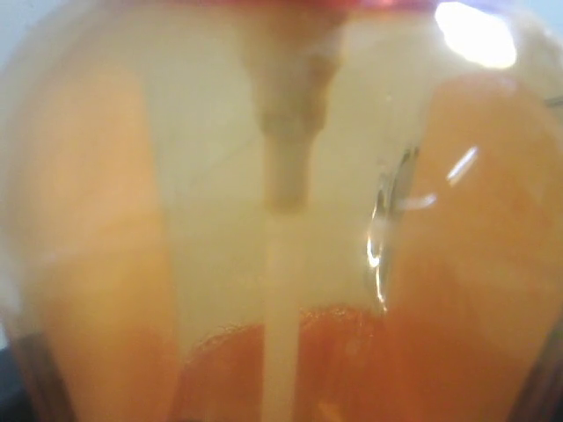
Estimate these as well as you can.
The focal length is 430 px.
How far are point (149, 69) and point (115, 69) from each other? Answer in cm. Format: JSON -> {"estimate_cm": 2.0}
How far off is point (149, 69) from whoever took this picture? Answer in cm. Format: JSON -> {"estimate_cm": 26.3}
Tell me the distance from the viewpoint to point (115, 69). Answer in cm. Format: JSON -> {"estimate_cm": 26.0}
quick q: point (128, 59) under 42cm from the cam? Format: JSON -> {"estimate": true}
